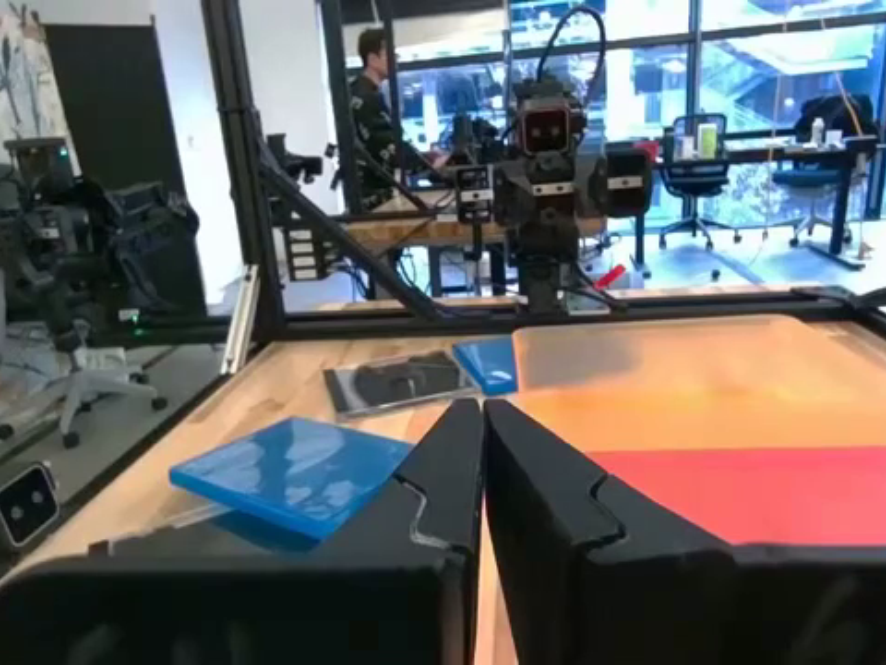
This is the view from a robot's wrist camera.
(1) What is the forward (approach-axis) distance from the jaw tips to the blue case at [296, 473]?
A) 15 cm
B) 28 cm
C) 55 cm
Solution: B
(2) Should the TCP slide left or right to align with the blue case at [296, 473]?
A) right
B) left
Solution: B
(3) Identify whether the end effector should move up or down in the wrist image to point at the blue case at [296, 473].
A) down
B) up
Solution: A
